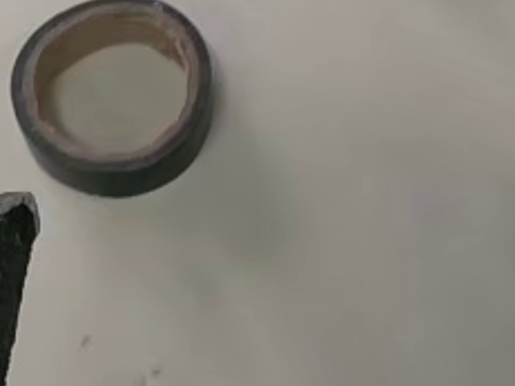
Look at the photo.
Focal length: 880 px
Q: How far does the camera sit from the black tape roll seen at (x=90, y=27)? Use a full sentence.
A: The camera sees the black tape roll seen at (x=90, y=27) at a depth of 18.7 cm.
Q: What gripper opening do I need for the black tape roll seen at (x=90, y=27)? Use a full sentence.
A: In reality, the black tape roll seen at (x=90, y=27) is 3.9 cm wide.
